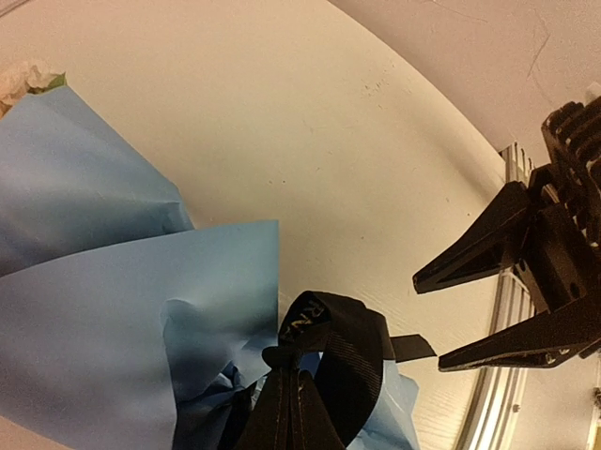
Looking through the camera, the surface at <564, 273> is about 11.5 cm away.
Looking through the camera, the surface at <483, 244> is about 14.8 cm away.
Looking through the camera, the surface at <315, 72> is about 36.0 cm away.
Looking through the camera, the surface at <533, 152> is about 49.3 cm away.
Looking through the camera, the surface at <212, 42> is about 31.3 cm away.
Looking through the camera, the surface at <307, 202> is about 28.5 cm away.
